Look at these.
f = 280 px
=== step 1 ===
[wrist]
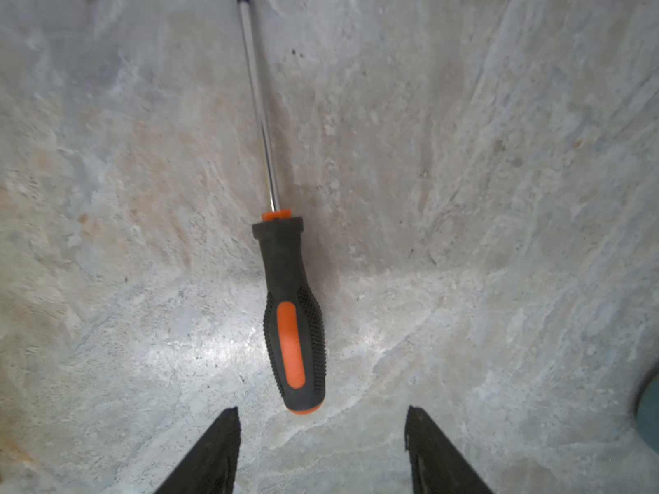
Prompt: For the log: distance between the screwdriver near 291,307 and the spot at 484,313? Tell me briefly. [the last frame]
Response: roughly 11.3 cm

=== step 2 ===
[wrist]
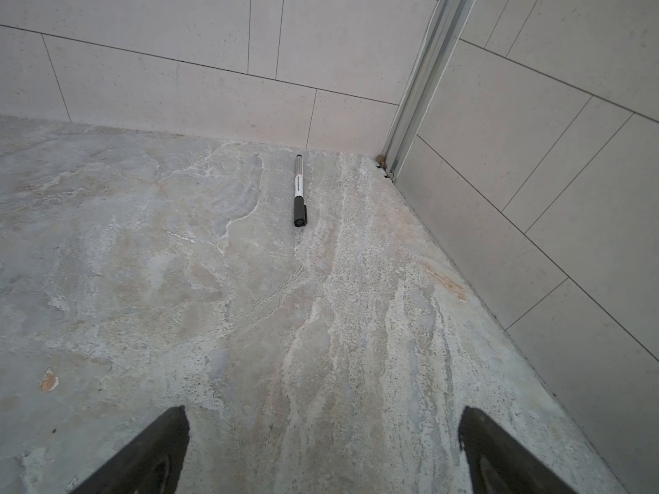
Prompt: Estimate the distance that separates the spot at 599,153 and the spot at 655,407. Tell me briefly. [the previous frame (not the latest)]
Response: My estimate is 14.8 cm.

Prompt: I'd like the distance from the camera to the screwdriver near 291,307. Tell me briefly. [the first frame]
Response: Depth: 12.6 cm.

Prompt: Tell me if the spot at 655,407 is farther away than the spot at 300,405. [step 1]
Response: yep

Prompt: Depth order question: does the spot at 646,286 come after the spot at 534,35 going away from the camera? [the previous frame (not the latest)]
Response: yep

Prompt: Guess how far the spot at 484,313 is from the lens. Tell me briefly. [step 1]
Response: 16.0 cm from the camera.

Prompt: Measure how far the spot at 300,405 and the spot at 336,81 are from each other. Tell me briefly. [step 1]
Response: ~14.6 cm

